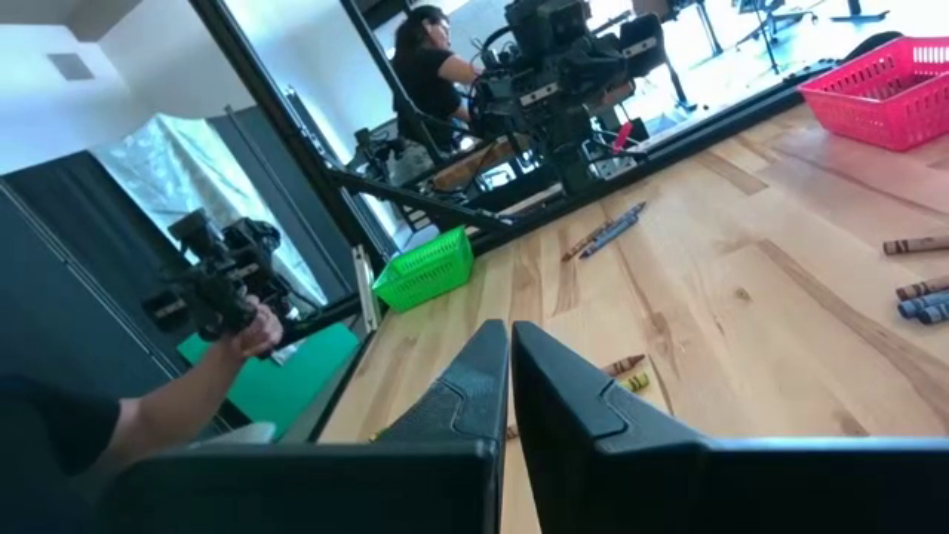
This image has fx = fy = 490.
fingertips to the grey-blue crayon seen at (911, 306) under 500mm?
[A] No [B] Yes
[B] Yes
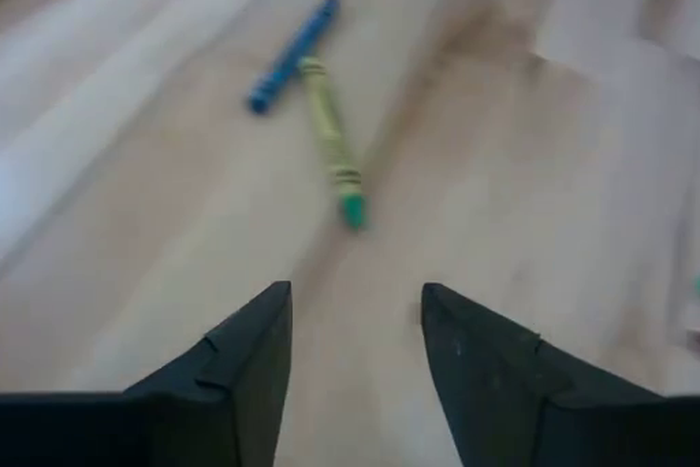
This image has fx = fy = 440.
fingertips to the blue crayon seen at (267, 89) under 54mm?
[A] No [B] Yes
[A] No
